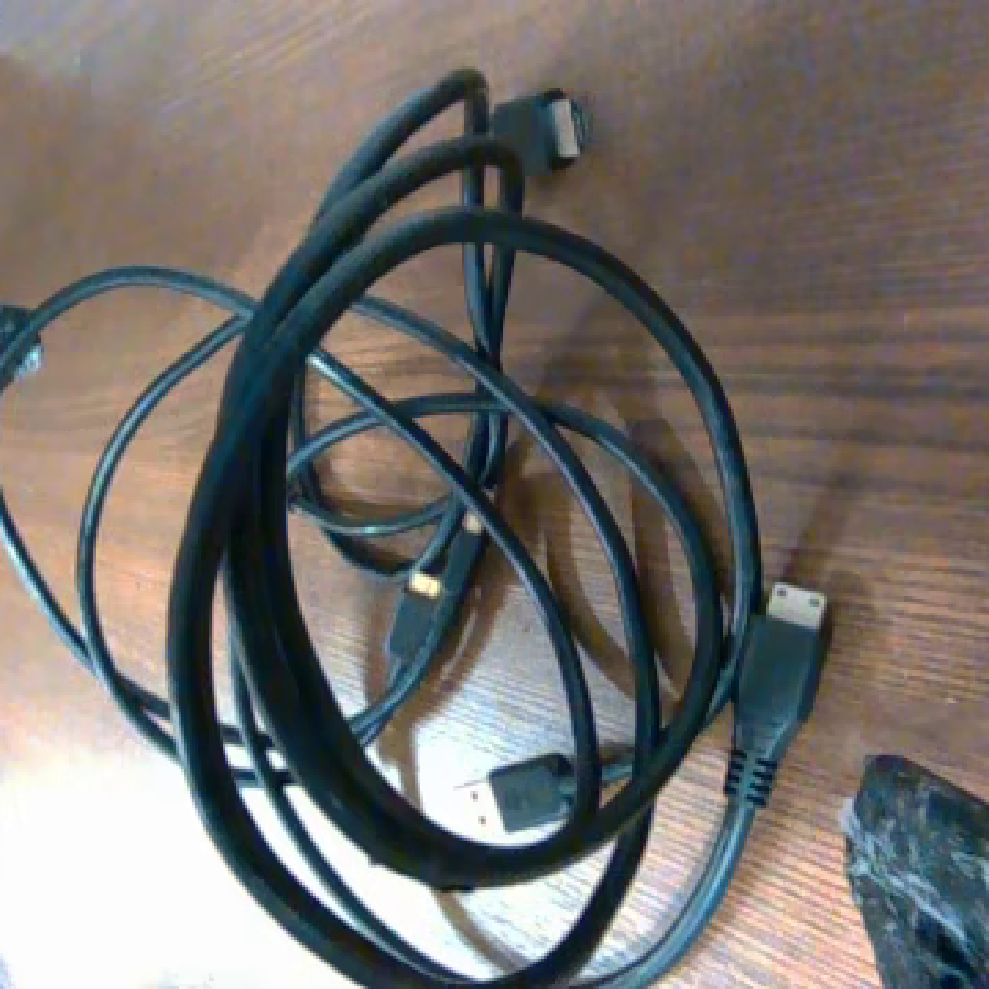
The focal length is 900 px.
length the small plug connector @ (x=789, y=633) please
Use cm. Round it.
4
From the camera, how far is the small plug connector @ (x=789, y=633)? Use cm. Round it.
18
